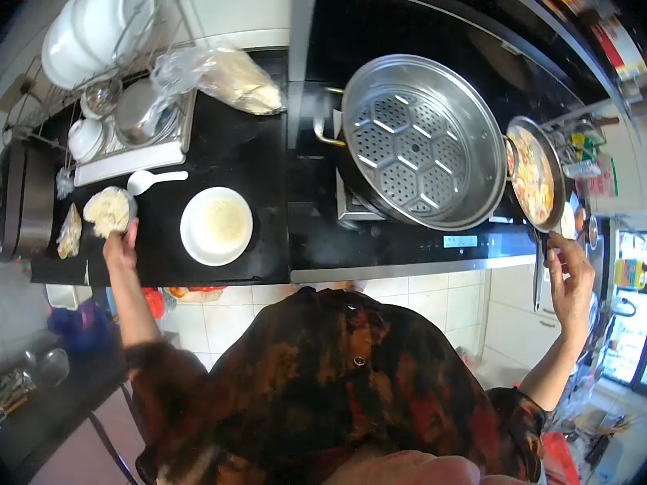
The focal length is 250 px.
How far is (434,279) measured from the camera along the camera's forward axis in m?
1.38

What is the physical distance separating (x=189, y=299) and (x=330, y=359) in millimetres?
1014

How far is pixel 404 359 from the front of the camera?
0.25 m

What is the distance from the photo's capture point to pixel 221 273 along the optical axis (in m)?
0.53

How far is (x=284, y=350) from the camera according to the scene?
0.26 meters

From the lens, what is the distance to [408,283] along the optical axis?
1350mm

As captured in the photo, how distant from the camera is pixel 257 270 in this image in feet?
1.77

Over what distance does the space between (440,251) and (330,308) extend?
1.272 ft

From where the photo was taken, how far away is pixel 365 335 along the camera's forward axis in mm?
284

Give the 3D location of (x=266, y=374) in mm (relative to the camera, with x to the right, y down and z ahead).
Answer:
(-60, 139, 232)

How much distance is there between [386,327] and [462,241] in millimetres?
424

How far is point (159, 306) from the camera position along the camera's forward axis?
913 mm

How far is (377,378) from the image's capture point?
0.23 metres

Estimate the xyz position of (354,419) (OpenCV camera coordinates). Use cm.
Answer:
(2.7, 15.7, 17.9)

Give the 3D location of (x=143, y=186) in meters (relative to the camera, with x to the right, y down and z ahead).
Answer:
(-0.409, -0.132, 0.450)
